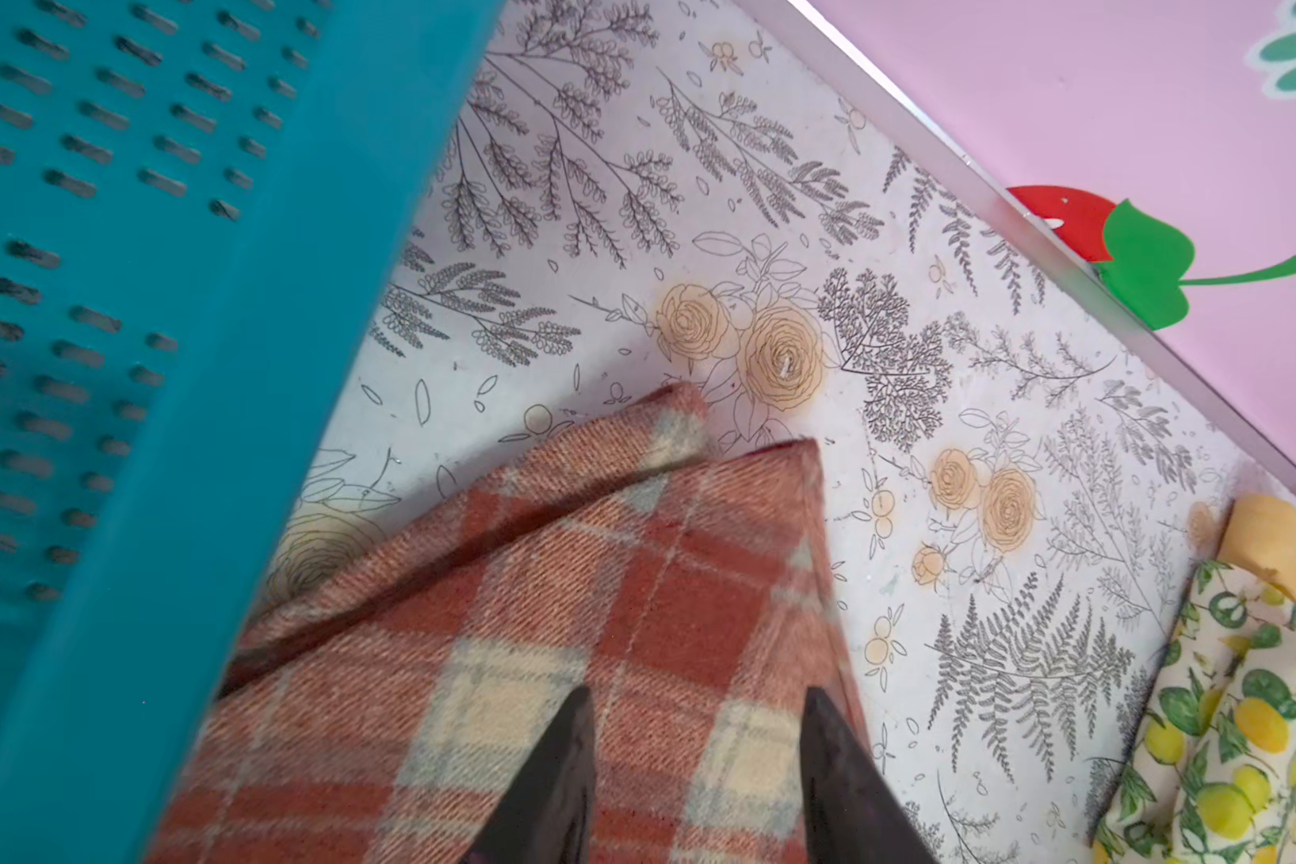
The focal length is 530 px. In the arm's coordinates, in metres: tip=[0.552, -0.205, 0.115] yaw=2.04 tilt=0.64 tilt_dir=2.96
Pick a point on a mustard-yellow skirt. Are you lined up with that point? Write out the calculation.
Mustard-yellow skirt: at (1279, 540)
Going straight down, the gripper lands at: (587, 587)
Gap right in the picture ≈ 0.423 m
Gap up in the picture ≈ -0.020 m, after correcting for the viewing angle (in raw pixels, the point is above the landing spot)
Picture right, in the arm's axes = (cos(yaw), sin(yaw)) = (cos(2.04), sin(2.04)) = (-0.452, 0.892)
Picture up, in the arm's axes = (-sin(yaw), cos(yaw)) = (-0.892, -0.452)
Move = gap right × picture right + gap up × picture up = 0.423 × (-0.452, 0.892) + (-0.020) × (-0.892, -0.452) = (-0.173, 0.386) m
Target = tip + move = (0.552, -0.205) + (-0.173, 0.386) = (0.379, 0.181) m
Length of the move = √((-0.173)² + 0.386²) = 0.423 m
Lined up (within 0.02 m)? 0.423 ≥ 0.02, so no
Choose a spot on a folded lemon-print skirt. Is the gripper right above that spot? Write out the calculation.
Folded lemon-print skirt: at (1248, 735)
Going straight down, the gripper lands at: (587, 587)
Gap right in the picture ≈ 0.330 m
Gap up in the picture ≈ -0.101 m
Picture right, in the arm's axes = (cos(yaw), sin(yaw)) = (cos(2.04), sin(2.04)) = (-0.452, 0.892)
Picture up, in the arm's axes = (-sin(yaw), cos(yaw)) = (-0.892, -0.452)
Move = gap right × picture right + gap up × picture up = 0.330 × (-0.452, 0.892) + (-0.101) × (-0.892, -0.452) = (-0.059, 0.340) m
Target = tip + move = (0.552, -0.205) + (-0.059, 0.340) = (0.493, 0.135) m
Length of the move = √((-0.059)² + 0.340²) = 0.345 m
Lined up (within 0.02 m)? 0.345 ≥ 0.02, so no
